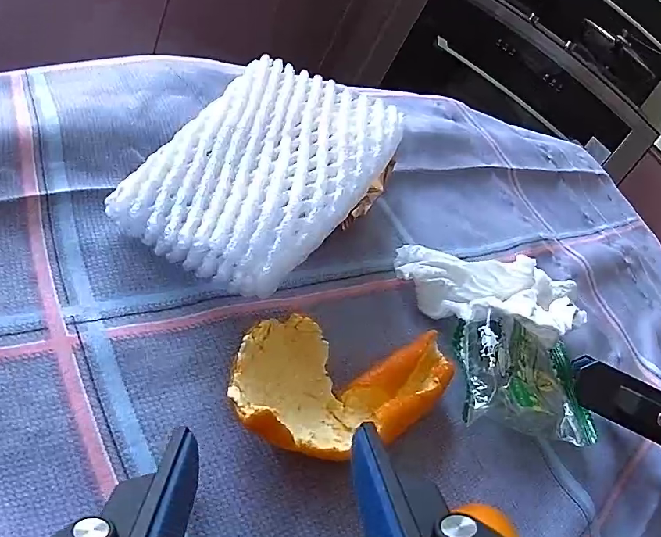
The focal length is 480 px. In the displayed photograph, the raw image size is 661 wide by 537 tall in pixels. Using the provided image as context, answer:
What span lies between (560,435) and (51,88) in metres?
0.265

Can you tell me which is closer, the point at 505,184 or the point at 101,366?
the point at 101,366

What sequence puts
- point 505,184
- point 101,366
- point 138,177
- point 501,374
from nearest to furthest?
point 101,366, point 138,177, point 501,374, point 505,184

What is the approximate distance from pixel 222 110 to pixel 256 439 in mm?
118

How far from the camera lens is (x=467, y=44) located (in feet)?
4.387

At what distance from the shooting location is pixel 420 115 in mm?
325

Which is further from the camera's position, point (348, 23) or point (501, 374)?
point (348, 23)

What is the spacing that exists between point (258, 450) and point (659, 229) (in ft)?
5.356

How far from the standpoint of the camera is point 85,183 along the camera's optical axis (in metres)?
0.155

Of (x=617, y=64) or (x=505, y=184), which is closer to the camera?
(x=505, y=184)

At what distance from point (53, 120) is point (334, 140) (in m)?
0.110

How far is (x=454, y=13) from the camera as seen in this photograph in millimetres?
1304

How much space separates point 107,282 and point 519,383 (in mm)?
156

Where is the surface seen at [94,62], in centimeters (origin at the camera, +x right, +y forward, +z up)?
(-11.1, 19.8, 10.4)

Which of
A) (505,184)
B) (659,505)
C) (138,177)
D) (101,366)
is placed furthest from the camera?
(505,184)

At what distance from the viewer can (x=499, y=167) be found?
0.343 metres

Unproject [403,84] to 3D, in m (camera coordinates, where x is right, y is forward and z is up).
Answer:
(0.248, 1.481, 0.602)

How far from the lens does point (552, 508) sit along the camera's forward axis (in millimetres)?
161

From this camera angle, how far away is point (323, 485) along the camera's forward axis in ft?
0.422

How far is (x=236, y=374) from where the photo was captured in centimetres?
12.5

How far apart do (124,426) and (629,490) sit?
9.24 inches

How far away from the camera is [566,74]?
127.0 centimetres

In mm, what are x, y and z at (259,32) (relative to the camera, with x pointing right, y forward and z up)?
(-128, 857, 469)
